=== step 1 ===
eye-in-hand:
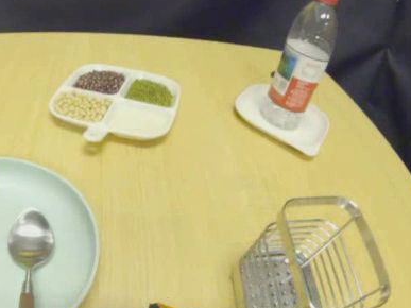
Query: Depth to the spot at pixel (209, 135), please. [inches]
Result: It's about 17.2 inches away.
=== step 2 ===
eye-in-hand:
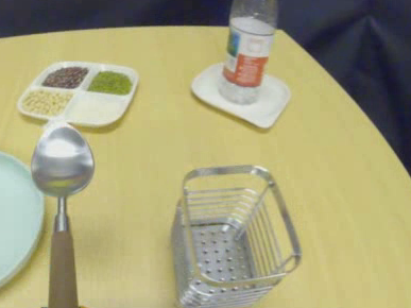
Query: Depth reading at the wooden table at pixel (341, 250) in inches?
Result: The wooden table at pixel (341, 250) sits about 13.2 inches away.
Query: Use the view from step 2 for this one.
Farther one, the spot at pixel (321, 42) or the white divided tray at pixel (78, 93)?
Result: Looks like the spot at pixel (321, 42).
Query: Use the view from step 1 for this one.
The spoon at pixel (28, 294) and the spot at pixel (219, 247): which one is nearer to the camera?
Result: The spoon at pixel (28, 294) is closer.
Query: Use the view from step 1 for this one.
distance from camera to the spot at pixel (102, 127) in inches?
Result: Around 14.8 inches.
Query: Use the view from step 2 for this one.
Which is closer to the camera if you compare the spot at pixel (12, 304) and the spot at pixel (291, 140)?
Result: The spot at pixel (12, 304) is nearer the lens.
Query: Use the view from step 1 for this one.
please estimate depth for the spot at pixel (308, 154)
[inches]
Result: Estimated at 17.1 inches.
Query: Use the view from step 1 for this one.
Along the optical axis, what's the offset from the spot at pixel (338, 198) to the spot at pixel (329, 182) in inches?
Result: About 7.1 inches.
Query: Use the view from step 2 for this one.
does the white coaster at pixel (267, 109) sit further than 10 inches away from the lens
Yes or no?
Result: Yes.
